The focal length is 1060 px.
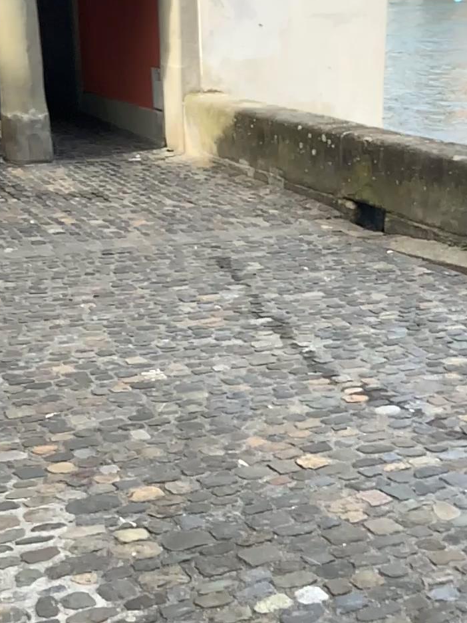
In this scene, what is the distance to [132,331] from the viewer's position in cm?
486

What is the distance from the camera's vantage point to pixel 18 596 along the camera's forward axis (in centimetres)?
272

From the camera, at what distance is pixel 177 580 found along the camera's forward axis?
2794mm

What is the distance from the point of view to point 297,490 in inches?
131

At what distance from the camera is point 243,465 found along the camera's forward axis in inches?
138

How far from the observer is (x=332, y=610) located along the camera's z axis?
266cm

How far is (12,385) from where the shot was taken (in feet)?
13.6

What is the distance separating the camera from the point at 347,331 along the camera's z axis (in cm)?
497

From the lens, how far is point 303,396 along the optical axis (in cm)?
413
